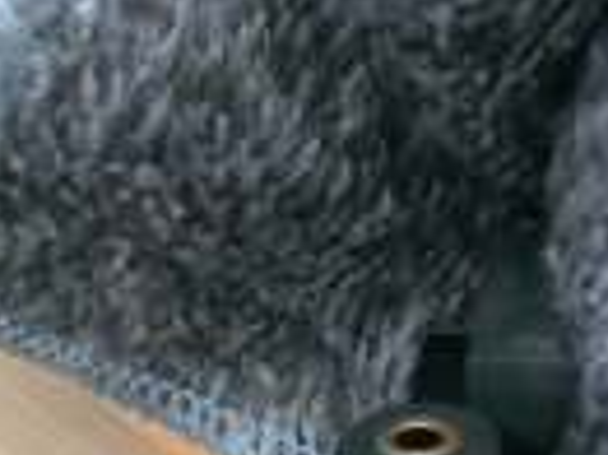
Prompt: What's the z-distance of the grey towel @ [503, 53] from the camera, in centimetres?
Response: 8.3 centimetres.

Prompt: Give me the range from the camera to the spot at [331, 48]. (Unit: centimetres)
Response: 9.7 centimetres.

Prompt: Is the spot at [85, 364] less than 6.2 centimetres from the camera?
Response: Nope.

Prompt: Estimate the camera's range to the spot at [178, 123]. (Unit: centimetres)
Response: 11.4 centimetres.

